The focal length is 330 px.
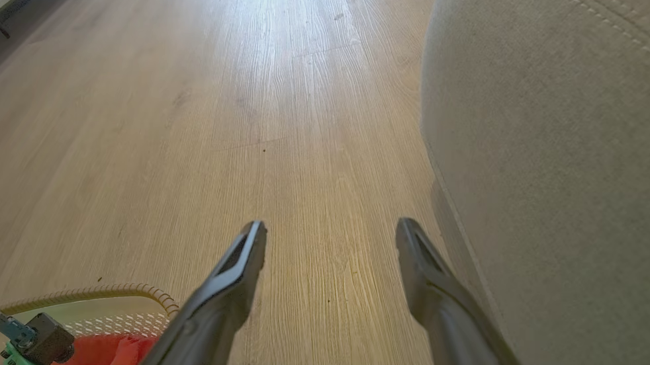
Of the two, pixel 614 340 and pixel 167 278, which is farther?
pixel 167 278

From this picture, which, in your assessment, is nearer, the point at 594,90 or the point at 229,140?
the point at 594,90

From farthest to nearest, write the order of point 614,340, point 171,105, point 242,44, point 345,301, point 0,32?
point 0,32
point 242,44
point 171,105
point 345,301
point 614,340

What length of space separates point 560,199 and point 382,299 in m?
0.289

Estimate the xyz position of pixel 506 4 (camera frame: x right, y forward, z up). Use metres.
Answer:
(0.115, 0.202, 0.113)

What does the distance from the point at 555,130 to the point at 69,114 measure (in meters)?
1.083

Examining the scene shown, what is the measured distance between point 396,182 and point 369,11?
618mm

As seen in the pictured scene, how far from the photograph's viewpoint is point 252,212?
1.765ft

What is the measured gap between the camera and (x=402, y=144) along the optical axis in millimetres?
570

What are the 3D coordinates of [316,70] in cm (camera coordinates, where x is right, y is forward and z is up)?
(-1.9, 77.3, 26.6)

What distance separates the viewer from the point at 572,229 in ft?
0.522

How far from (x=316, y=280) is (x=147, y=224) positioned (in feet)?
1.073

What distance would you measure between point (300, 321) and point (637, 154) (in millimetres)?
380

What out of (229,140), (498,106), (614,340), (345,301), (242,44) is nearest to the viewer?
(614,340)

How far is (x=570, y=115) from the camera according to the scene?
0.506ft

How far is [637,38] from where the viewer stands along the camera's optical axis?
129 mm

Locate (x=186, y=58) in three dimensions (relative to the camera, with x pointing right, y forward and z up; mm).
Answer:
(-403, 942, 361)

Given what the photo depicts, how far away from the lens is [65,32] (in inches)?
51.14

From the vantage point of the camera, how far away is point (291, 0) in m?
1.066

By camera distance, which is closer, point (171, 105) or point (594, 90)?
point (594, 90)

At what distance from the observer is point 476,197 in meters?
0.269

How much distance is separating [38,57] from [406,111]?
4.580 feet

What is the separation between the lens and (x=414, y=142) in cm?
56.9
